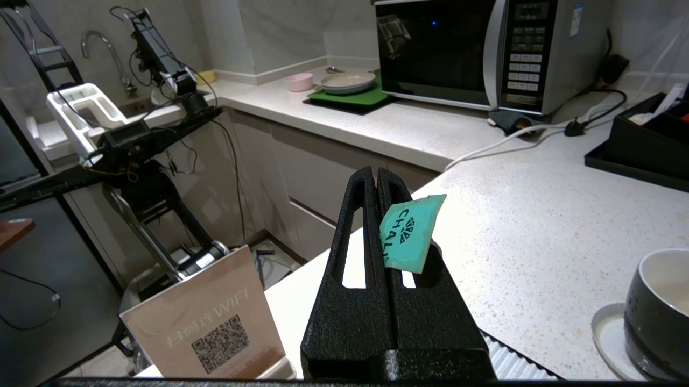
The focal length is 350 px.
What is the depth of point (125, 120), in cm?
109.1
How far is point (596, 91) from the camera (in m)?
0.93
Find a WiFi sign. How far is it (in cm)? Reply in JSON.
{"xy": [204, 317], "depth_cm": 27.8}
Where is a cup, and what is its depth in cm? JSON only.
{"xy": [659, 311], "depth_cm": 27.1}
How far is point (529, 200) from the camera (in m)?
0.57
